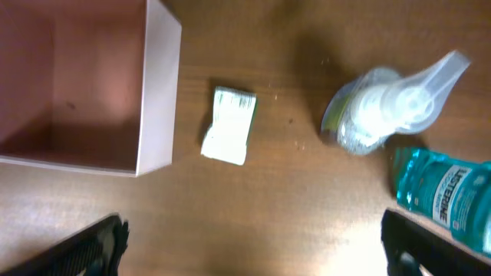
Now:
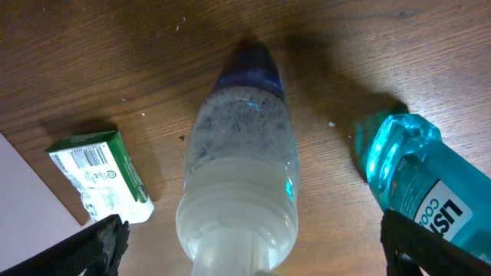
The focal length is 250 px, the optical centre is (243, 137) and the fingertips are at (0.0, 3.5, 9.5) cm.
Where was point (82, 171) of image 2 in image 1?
[230, 107]
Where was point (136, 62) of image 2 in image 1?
[289, 69]
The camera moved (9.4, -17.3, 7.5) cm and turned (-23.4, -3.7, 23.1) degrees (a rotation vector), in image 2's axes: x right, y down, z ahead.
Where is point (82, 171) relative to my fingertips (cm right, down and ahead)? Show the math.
In image 1: (230, 107)
Lens distortion: small
Corrected for the turn = (230, 107) rotated by (23.4, 3.7, -23.1) degrees = (211, 0)
Parallax in y = 0 - 171 = -171 px
Pixels from centre = 0 - 137 = -137 px
Depth = (focal length * move down - pixels from centre * move ahead) / parallax = (250 * (-17.3) - (-137) * 7.5) / (-171) = (-4325 - (-1027.5)) / (-171) = -3297.5 / (-171) = 19.3 cm
Right of the camera = (x - centre x) * depth / focal length = (82 - 243) * 19.3 / 250 = -12.4 cm
Down from the camera = (y - centre y) * depth / focal length = (171 - 137) * 19.3 / 250 = 2.6 cm
Offset = (right, down, depth) - fingertips = (-12.4, 2.6, 19.3) - (0.0, 3.5, 9.5) = (-12.4, -0.9, 9.8) cm
Is that point where the fingertips would close? no
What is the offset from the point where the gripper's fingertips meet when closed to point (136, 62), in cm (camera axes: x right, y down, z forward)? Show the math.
In image 1: (289, 69)
Lens distortion: small
Corrected for the turn = (289, 69) rotated by (23.4, 3.7, -23.1) degrees = (257, -83)
Parallax in y = -83 - 62 = -145 px
Pixels from centre = -83 - 137 = -220 px
Depth = (focal length * move down - pixels from centre * move ahead) / parallax = (250 * (-17.3) - (-220) * 7.5) / (-145) = (-4325 - (-1650)) / (-145) = -2675 / (-145) = 18.4 cm
Right of the camera = (x - centre x) * depth / focal length = (136 - 243) * 18.4 / 250 = -7.9 cm
Down from the camera = (y - centre y) * depth / focal length = (62 - 137) * 18.4 / 250 = -5.5 cm
Offset = (right, down, depth) - fingertips = (-7.9, -5.5, 18.4) - (0.0, 3.5, 9.5) = (-7.9, -9.0, 8.9) cm
Is that point where the fingertips would close? no
